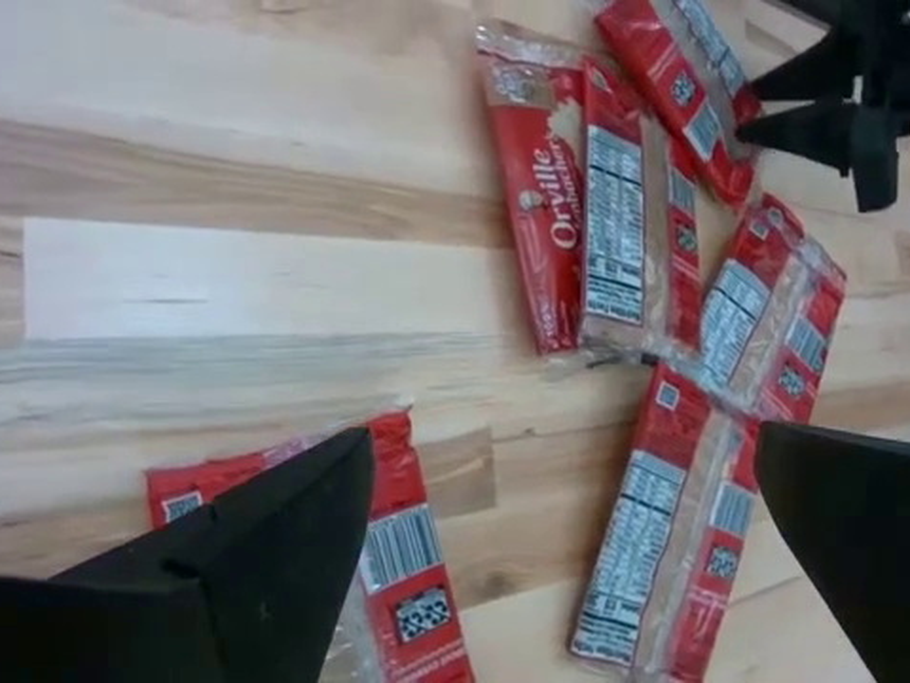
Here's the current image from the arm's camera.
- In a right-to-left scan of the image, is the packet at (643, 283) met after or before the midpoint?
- Before.
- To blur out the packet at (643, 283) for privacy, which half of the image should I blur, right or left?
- Right.
